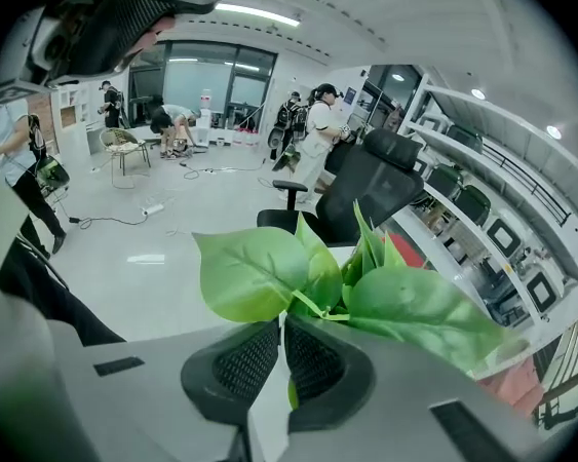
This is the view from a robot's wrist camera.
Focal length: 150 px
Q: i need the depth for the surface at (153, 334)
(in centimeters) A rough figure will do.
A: 61 cm.
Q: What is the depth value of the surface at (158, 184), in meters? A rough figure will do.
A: 1.68 m.
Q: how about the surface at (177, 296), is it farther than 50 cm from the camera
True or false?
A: True.
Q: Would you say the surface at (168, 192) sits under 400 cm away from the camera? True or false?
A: True.
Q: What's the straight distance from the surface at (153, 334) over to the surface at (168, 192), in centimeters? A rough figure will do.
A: 163 cm.
